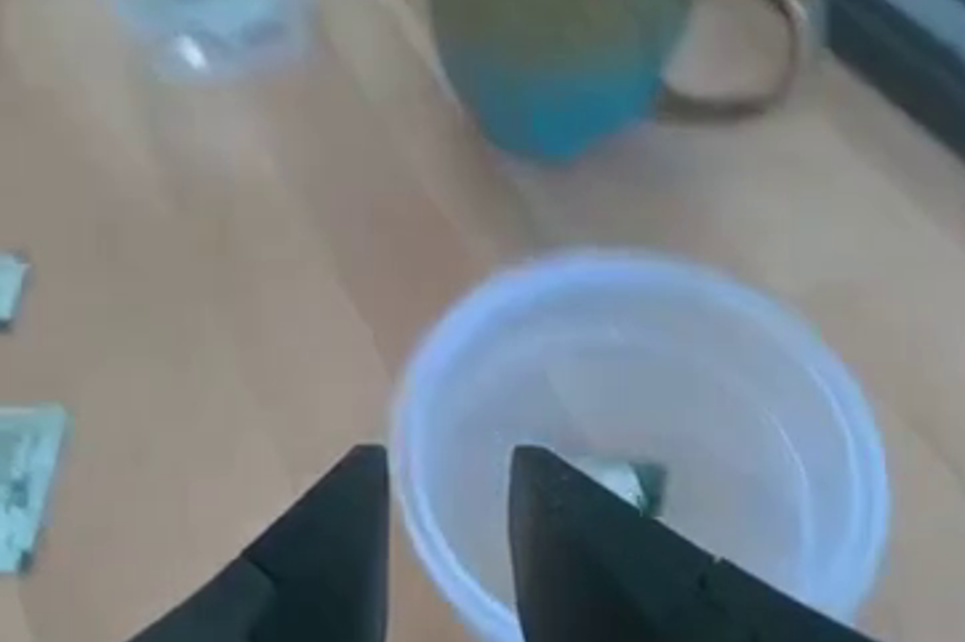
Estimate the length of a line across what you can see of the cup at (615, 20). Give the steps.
True span ≈ 12.9 cm
Opposite edges: (430, 17), (822, 24)
Span in the image = √((822 - 430)² + (24 - 17)²) = 392 px
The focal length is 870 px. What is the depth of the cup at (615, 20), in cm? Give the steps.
Depth = focal length · true span / span in the image = 870 · 12.9 / 392 = 28.6 cm
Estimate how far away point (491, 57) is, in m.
0.30
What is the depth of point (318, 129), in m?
0.38
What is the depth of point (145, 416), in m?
0.31
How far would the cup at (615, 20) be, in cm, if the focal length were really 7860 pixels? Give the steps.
Depth = focal length · true span / span in the image = 7860 · 12.9 / 392 = 258.7 cm
